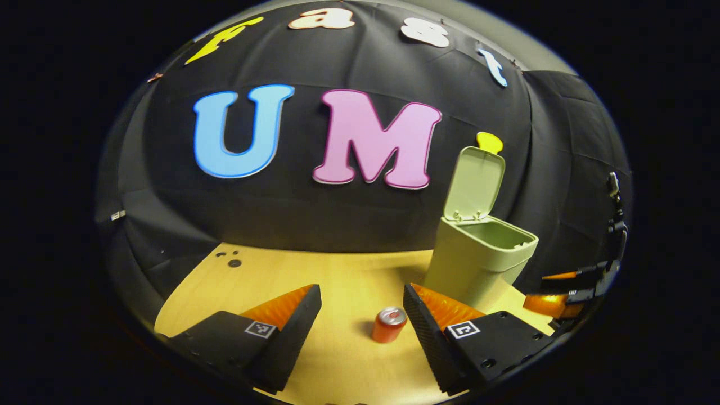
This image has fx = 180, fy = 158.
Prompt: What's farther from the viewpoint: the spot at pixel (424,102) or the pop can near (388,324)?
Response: The spot at pixel (424,102).

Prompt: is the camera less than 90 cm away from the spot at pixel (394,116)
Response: Yes.

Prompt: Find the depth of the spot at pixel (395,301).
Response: 45.1 cm.

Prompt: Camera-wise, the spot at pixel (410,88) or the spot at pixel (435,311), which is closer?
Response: The spot at pixel (435,311).

